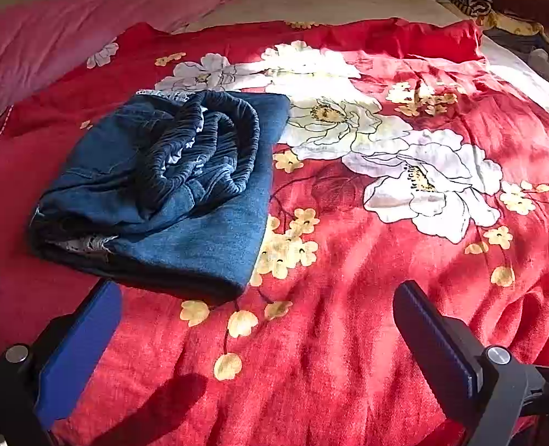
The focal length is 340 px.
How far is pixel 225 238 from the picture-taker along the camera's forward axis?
0.209 metres

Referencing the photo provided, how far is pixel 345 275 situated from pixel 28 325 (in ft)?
0.761

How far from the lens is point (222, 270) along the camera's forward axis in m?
0.194

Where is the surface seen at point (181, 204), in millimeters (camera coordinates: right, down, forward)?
(-62, -12, 221)

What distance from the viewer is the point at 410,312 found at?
9.9 cm

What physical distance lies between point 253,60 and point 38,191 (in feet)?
1.143

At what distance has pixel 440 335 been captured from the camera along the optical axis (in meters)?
0.081

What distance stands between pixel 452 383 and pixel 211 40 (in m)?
0.629

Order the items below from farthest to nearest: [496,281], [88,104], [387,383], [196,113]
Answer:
[88,104], [196,113], [496,281], [387,383]

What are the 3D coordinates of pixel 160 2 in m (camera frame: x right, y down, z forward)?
(-0.313, -0.604, 0.747)

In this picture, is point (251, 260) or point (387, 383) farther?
point (251, 260)

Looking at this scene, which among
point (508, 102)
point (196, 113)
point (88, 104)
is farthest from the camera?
point (88, 104)

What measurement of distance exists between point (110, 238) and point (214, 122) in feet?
0.379

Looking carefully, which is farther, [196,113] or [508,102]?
[508,102]

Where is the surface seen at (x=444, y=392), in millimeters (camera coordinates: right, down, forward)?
(46, 46, 74)

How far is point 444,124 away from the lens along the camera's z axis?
0.316m

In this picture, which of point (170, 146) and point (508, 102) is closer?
point (170, 146)

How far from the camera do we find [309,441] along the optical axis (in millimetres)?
153

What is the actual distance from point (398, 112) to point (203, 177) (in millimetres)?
252

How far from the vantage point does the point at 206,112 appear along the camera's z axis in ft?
0.818

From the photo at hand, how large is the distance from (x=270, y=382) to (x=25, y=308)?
0.192m

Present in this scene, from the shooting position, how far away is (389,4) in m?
0.950

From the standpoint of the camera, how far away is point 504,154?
10.54 inches
